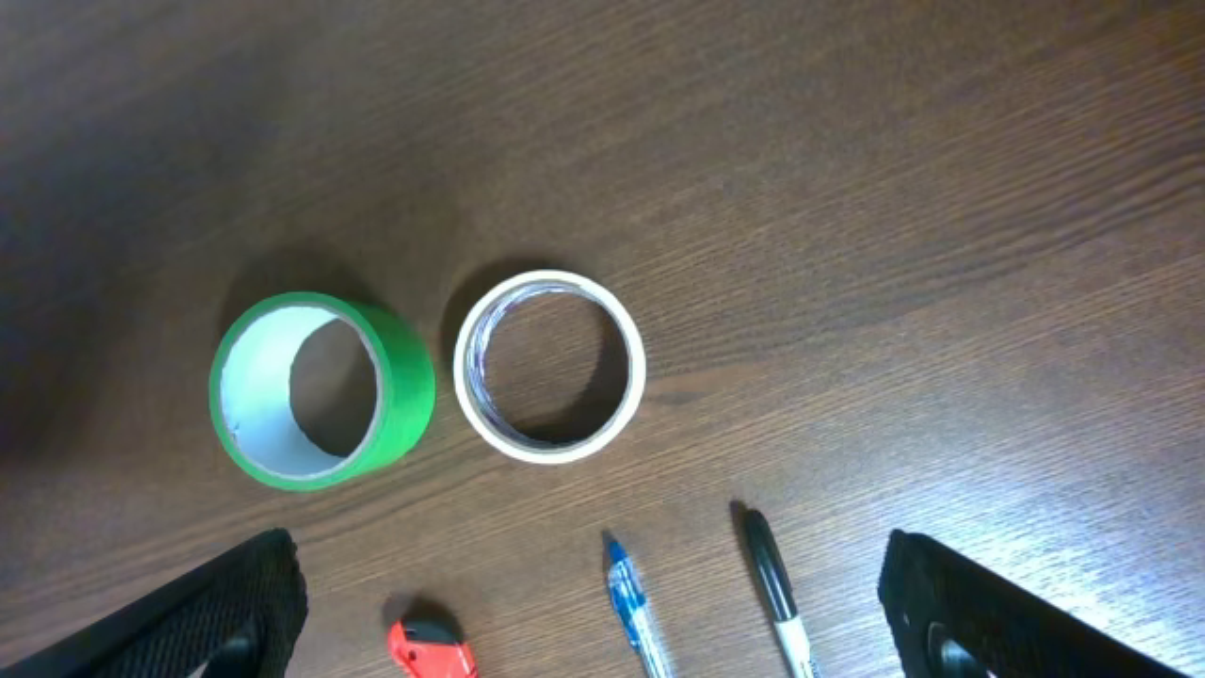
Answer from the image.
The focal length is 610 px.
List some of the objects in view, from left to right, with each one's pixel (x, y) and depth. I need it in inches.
- green tape roll: [253, 419], 11.6 in
- white tape roll: [475, 403], 11.5 in
- blue pen: [629, 603], 11.6 in
- black and white pen: [774, 584], 11.2 in

